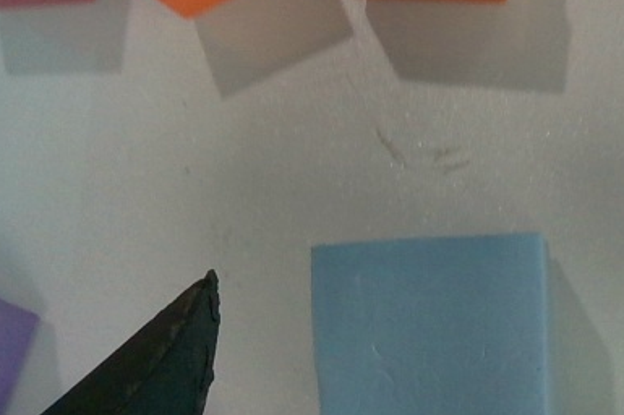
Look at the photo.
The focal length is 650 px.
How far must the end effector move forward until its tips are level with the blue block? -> Around 30 mm forward.
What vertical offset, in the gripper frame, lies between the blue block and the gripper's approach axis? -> Estimate: 54 mm down.
